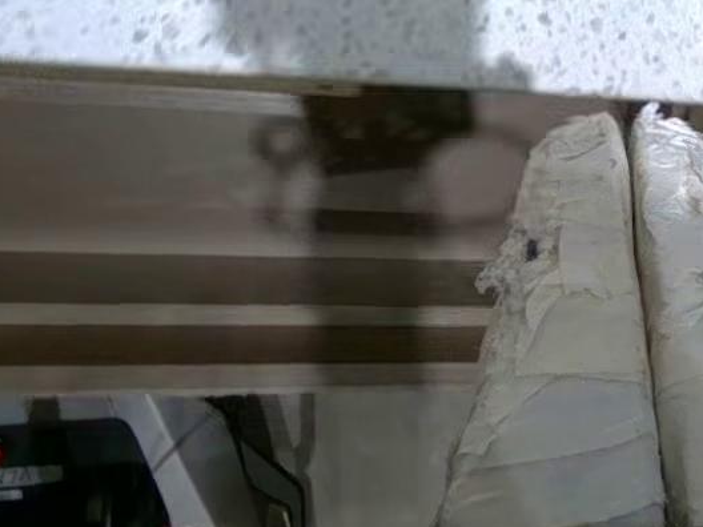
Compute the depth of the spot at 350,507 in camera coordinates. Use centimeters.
123.3 centimeters.
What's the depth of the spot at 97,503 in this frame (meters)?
0.964 meters.
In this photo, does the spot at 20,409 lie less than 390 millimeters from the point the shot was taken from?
No.
